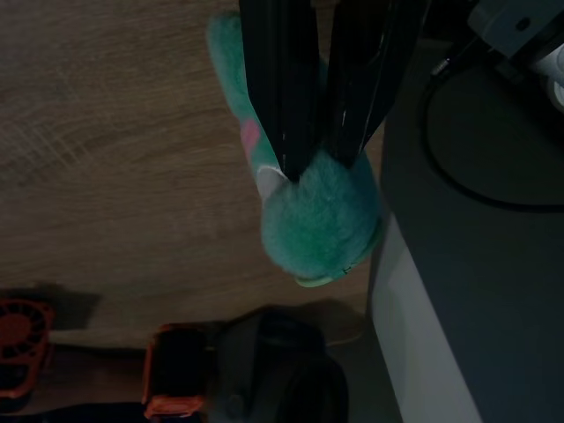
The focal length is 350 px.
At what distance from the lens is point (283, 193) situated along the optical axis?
3.89 inches

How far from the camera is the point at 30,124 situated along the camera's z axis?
22.7cm

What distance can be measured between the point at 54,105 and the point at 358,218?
21.8 cm

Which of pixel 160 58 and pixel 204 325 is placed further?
pixel 204 325

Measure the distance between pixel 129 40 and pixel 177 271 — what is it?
23.9cm

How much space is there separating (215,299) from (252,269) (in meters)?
0.074

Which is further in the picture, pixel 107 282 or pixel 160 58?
pixel 107 282

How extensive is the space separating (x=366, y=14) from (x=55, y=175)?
0.269 meters

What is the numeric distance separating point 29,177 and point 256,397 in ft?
1.005

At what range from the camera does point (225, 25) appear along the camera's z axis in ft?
0.409

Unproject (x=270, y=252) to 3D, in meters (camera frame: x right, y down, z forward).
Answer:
(-0.004, 0.011, 0.111)

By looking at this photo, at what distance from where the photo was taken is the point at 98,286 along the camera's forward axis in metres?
0.374

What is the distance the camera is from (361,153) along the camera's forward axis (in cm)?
9.6

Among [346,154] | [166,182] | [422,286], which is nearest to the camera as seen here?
[346,154]

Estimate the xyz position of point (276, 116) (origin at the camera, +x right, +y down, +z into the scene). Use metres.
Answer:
(-0.001, -0.021, 0.074)

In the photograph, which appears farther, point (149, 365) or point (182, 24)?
point (149, 365)

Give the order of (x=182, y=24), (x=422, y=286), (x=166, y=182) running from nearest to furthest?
(x=182, y=24) → (x=166, y=182) → (x=422, y=286)

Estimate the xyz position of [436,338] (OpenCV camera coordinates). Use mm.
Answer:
(167, 132, 377)

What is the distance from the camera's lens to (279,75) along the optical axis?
6.7 centimetres

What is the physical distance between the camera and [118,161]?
258mm

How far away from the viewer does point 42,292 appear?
1.209ft

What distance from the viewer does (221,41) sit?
0.422ft

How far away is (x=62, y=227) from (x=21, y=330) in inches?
5.20
